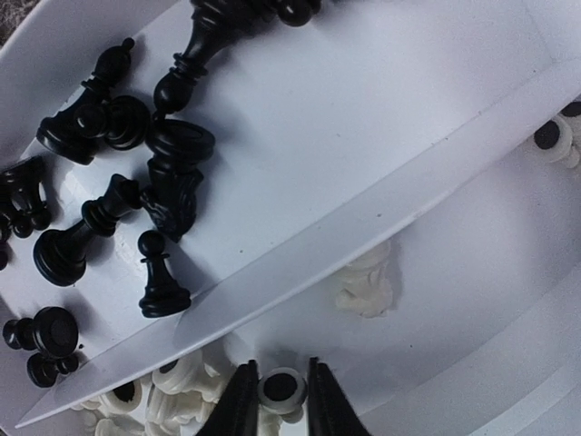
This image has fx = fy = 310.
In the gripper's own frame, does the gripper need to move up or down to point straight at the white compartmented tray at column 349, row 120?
Up.
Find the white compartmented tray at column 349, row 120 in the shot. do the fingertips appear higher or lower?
Lower.
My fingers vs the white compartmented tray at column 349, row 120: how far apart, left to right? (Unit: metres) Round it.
Right 0.02 m.
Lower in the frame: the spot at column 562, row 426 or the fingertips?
The spot at column 562, row 426.
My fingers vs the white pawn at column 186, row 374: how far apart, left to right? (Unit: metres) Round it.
Left 0.03 m.
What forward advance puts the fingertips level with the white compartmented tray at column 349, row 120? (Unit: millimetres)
About 20 mm.
